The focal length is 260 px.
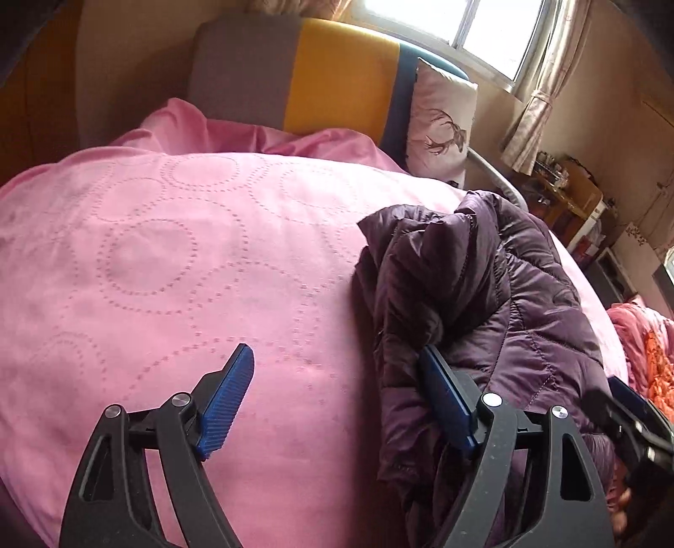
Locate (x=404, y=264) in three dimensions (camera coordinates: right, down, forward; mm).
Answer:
(39, -10, 146)

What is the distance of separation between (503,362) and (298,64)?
3.276ft

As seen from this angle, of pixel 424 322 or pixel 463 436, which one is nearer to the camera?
pixel 463 436

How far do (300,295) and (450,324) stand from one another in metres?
0.123

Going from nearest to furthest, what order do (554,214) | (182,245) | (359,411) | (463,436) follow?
(463,436), (359,411), (182,245), (554,214)

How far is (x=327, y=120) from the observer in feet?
2.691

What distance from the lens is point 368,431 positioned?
15.2cm

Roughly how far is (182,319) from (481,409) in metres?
0.194

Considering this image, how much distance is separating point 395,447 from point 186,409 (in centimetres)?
9.0

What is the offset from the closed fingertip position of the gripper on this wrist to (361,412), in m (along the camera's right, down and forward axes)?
(0.017, 0.054, 0.030)

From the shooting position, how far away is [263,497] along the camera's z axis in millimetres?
107

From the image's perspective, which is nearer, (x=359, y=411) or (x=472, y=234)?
(x=472, y=234)

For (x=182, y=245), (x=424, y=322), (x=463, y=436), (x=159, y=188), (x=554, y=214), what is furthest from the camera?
(x=554, y=214)

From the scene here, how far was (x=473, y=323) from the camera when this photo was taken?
5.64 inches

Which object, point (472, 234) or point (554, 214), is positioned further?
point (554, 214)

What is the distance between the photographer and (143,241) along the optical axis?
0.203 metres

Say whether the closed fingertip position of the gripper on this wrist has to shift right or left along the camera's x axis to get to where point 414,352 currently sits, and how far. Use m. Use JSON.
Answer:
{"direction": "right", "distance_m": 0.040}

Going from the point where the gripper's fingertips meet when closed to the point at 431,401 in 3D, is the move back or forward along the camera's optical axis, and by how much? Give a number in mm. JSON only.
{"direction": "back", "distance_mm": 30}

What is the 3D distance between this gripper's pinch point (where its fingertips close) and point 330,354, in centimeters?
5.8

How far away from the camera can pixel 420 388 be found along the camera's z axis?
0.370 ft

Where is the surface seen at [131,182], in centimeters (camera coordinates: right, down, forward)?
(-28.3, -13.7, 25.4)

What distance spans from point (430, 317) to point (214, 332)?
5.76 inches

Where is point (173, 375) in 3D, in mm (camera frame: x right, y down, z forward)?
(-110, 63, 141)

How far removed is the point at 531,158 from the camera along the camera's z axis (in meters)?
1.159

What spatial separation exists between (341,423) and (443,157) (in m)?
0.997

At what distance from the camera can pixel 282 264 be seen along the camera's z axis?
0.762 ft

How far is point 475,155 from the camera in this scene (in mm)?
916
